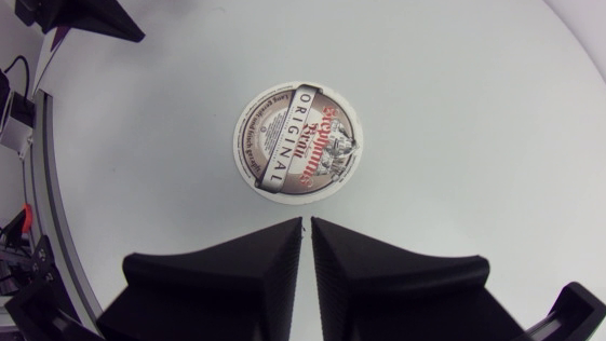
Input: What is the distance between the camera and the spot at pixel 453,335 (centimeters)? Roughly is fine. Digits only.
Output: 3
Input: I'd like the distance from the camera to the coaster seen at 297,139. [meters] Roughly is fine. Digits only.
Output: 0.19
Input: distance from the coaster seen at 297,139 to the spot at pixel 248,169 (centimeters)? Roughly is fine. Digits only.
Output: 4
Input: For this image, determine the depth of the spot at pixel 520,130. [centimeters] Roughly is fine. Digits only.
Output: 17
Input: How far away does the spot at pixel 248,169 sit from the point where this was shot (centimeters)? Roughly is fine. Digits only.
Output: 19
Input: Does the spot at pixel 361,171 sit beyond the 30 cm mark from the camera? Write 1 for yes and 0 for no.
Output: 0
